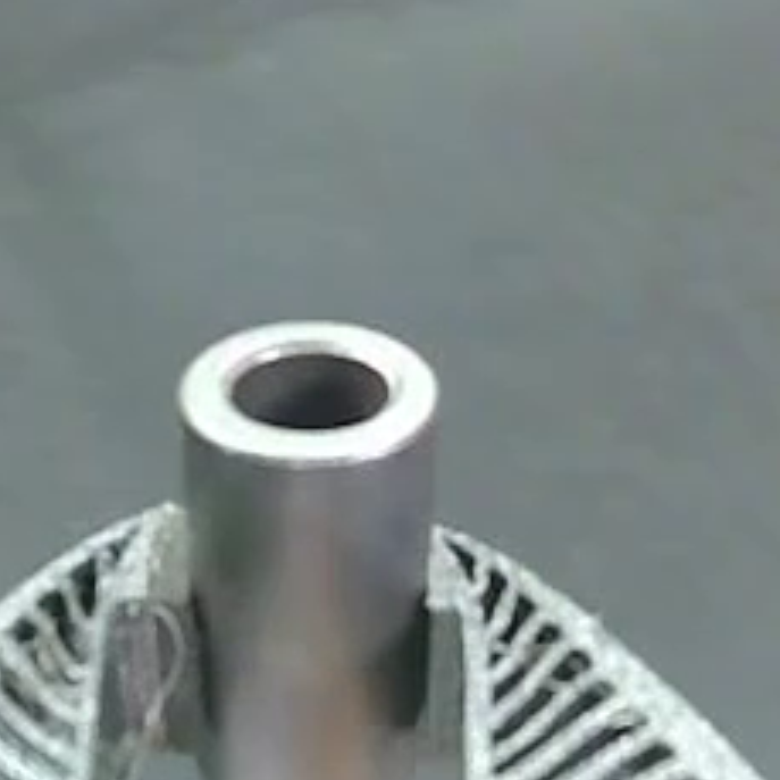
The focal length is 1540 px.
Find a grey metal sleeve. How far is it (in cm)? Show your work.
Location: (301, 553)
Opposite edges: (193, 573), (425, 580)
Size in pixels = √((425 - 193)² + (580 - 573)²) = 232 px
True size ≈ 1.9 cm
Distance = focal length · true size / size in pixels = 1540 · 1.9 / 232 = 12.6 cm
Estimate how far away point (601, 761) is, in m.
0.10
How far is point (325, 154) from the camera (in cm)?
36.4
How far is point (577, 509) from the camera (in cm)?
33.7
